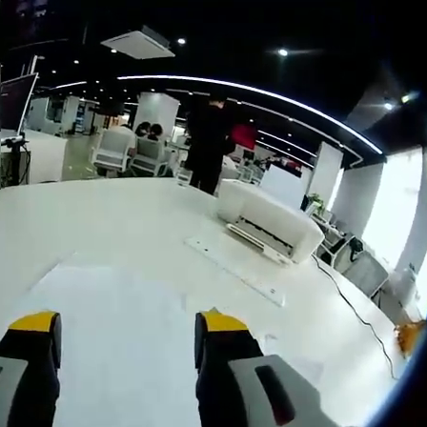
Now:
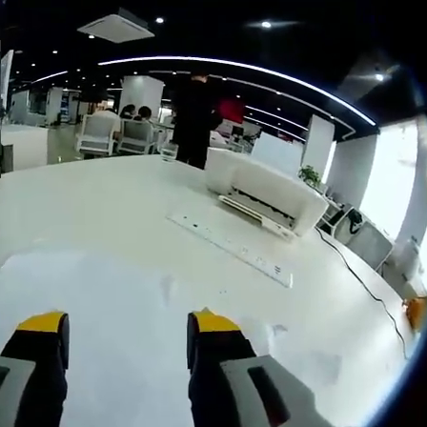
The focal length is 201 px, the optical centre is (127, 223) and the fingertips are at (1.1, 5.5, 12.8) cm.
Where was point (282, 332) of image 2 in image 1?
[272, 340]
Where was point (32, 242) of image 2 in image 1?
[60, 256]
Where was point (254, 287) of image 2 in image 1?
[251, 304]
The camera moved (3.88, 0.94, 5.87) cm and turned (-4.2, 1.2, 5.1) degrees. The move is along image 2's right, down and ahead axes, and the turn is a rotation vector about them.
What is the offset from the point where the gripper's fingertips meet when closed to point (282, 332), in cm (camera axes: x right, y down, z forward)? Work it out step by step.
Match in image 1: (272, 340)
Lens distortion: too large to triangulate
Depth by eye ≈ 17.8 cm
Right of the camera ≈ 20.8 cm
Down from the camera ≈ 14.5 cm
Offset = (right, down, depth) - fingertips = (20.8, 14.5, 17.8) - (1.1, 5.5, 12.8) = (19.7, 9.0, 5.0) cm
Between the fingers? no
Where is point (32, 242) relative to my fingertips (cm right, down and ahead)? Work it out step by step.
Match in image 1: (60, 256)
Lens distortion: too large to triangulate
Depth by eye ≈ 28.1 cm
Right of the camera ≈ -14.4 cm
Down from the camera ≈ 2.9 cm
Offset = (right, down, depth) - fingertips = (-14.4, 2.9, 28.1) - (1.1, 5.5, 12.8) = (-15.5, -2.6, 15.3) cm
Between the fingers? no
